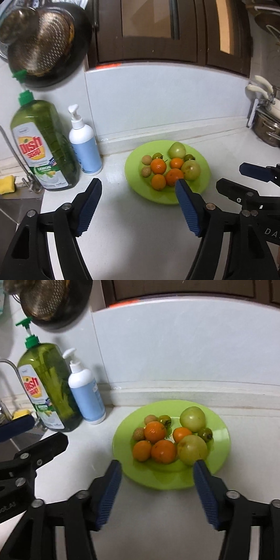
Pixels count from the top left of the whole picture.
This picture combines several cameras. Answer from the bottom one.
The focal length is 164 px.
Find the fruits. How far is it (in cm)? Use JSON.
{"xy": [163, 451], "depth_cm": 25.5}
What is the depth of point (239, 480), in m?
0.232
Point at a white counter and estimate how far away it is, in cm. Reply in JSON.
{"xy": [274, 474], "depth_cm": 22.3}
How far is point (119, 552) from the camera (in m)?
0.166
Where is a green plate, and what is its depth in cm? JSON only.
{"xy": [218, 428], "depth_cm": 30.3}
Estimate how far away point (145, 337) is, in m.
0.313
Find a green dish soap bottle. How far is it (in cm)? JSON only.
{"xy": [48, 385], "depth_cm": 28.3}
